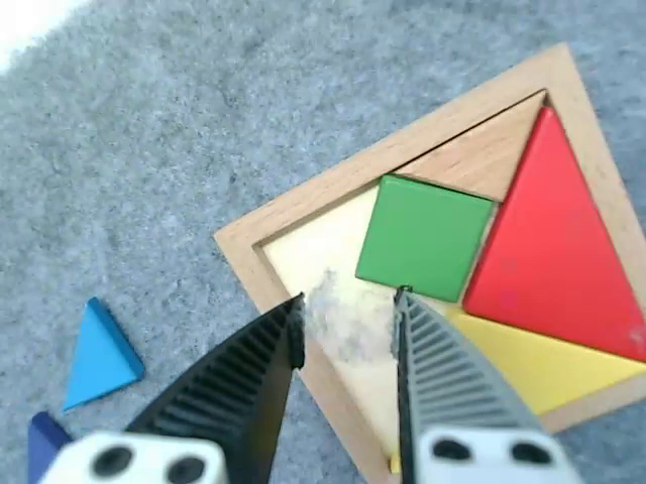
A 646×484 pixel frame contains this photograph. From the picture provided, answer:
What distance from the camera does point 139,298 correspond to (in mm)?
169

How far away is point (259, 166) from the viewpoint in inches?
6.05

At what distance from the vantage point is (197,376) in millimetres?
96

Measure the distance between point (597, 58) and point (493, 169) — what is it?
4.5cm

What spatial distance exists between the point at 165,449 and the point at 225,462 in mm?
10

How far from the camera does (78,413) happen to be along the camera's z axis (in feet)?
0.600

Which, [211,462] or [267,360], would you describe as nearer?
[211,462]

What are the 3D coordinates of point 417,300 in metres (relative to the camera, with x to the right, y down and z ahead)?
(0.025, 0.016, 0.121)

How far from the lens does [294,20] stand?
0.141m

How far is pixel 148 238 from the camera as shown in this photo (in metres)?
0.163

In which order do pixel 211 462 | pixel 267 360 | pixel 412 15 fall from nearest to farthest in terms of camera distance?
pixel 211 462 → pixel 267 360 → pixel 412 15

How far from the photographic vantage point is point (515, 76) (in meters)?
0.133

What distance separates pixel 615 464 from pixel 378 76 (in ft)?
0.546

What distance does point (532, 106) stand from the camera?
13.4cm

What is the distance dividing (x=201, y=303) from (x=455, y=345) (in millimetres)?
99

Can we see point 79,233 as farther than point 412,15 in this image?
Yes

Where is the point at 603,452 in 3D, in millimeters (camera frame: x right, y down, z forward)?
(104, 78, 170)

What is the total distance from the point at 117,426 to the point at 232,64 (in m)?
0.145

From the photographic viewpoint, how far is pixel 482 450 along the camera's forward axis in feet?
0.241

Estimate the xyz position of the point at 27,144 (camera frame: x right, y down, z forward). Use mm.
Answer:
(-102, -34, 158)

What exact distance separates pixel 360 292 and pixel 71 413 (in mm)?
127

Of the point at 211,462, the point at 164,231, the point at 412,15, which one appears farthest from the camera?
the point at 164,231

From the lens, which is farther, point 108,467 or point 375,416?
point 375,416
